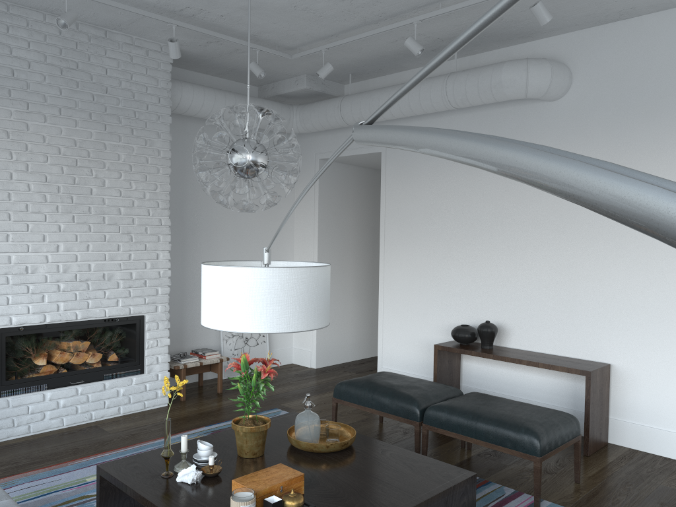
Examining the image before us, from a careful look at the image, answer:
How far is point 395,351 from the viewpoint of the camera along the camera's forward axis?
19.7 feet

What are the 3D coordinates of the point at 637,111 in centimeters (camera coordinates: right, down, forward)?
(223, -106, 435)

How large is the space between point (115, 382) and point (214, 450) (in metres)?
2.17

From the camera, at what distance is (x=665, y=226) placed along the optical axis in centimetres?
25

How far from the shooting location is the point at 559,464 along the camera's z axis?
4065mm

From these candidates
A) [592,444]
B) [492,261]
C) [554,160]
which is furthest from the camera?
[492,261]

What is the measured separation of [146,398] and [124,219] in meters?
1.57

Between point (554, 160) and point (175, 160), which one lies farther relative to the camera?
point (175, 160)

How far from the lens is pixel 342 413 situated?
5143 mm

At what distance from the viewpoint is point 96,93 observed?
474 cm

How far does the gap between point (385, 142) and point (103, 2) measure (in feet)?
13.5

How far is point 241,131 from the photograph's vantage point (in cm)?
280

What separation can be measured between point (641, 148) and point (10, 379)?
4.99 meters

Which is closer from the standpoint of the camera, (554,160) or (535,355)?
(554,160)

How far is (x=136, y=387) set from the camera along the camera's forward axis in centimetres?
505

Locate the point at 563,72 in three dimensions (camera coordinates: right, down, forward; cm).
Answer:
(178, -142, 462)

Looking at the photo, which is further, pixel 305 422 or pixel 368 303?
pixel 368 303

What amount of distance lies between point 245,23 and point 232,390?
3424mm

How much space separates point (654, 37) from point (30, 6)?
15.1 ft

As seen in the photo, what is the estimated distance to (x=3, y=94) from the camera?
4.25m

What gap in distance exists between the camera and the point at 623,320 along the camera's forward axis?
4.44 meters

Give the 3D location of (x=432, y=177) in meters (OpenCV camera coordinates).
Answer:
(0.91, -0.73, 5.66)

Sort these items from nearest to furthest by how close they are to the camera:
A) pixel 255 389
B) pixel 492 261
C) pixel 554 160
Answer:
pixel 554 160
pixel 255 389
pixel 492 261
